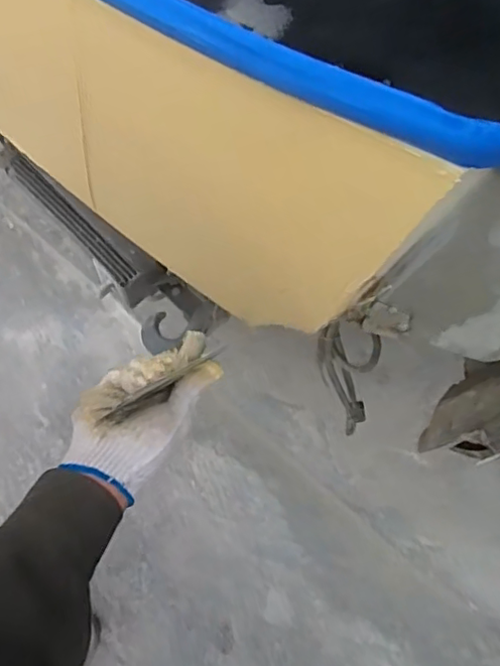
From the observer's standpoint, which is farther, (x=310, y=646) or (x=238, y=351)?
(x=238, y=351)

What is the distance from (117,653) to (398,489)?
2.095 feet

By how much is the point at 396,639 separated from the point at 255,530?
0.324 m

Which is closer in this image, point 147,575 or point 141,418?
point 141,418

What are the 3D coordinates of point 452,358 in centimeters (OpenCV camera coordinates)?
(42.7, 4.6, 128.0)

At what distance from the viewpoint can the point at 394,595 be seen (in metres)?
1.248

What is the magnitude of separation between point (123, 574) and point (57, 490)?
881 mm

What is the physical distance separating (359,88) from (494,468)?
49.06 inches

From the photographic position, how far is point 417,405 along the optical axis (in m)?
1.297

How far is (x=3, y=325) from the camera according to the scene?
4.797 ft

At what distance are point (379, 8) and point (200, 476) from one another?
1190 millimetres

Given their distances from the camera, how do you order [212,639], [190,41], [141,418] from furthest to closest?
1. [212,639]
2. [141,418]
3. [190,41]

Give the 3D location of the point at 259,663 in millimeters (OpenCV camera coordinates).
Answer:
(14, 606, 1193)

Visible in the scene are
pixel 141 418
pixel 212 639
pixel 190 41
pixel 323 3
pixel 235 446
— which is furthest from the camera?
pixel 235 446

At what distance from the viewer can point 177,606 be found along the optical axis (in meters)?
1.219

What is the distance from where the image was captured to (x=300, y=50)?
0.246 m

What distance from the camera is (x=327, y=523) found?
1.292m

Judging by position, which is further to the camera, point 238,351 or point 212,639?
point 238,351

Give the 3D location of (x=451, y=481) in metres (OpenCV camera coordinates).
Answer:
(0.425, 0.305, 1.324)

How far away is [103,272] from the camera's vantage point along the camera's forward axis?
92.3cm

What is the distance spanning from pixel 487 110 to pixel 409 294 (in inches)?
6.04

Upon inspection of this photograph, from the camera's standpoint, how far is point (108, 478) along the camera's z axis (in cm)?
45.3

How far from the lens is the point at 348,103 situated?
9.79 inches
